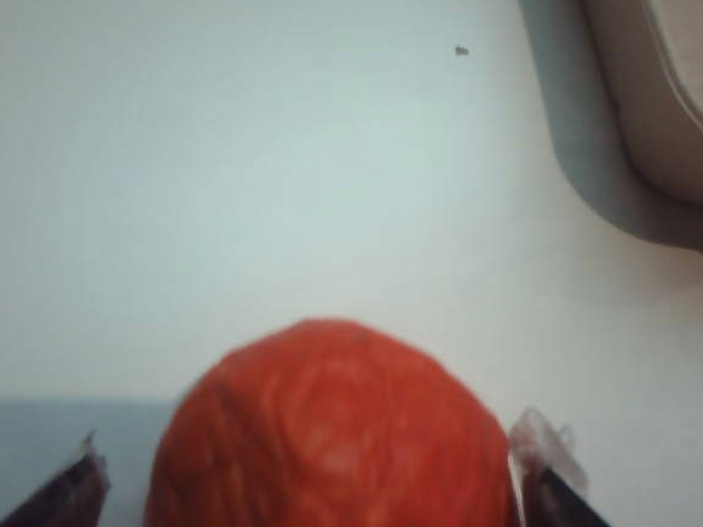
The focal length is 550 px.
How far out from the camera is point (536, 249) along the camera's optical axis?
0.18m

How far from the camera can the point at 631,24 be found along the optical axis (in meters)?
0.18

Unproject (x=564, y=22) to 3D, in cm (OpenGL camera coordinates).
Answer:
(8.6, 9.8, -22.1)

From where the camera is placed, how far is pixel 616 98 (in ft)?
0.66

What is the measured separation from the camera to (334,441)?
0.09 meters

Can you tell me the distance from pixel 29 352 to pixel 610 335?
17.2 cm

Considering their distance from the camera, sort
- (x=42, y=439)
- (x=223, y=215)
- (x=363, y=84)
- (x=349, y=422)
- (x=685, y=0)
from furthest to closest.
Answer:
(x=685, y=0) > (x=363, y=84) > (x=223, y=215) > (x=42, y=439) > (x=349, y=422)

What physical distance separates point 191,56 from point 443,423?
15.4cm

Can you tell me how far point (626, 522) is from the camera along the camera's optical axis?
0.516ft

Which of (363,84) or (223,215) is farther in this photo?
(363,84)

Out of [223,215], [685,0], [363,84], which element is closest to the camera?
[223,215]

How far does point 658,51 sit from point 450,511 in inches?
5.74

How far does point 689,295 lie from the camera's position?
0.609 ft

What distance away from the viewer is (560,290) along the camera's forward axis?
17.9 centimetres

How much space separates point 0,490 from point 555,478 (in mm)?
133

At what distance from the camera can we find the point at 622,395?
0.17 m

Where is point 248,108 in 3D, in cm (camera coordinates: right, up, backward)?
(-3.5, 5.3, -18.7)

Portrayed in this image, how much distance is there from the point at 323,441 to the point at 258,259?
88mm

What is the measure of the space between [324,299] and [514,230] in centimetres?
6.9

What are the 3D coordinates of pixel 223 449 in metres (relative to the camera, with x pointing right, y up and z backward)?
(-0.021, -0.031, -0.093)

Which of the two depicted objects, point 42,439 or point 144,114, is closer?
point 42,439

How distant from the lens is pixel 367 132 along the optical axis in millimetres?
190

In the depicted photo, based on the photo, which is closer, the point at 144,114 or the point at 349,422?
the point at 349,422
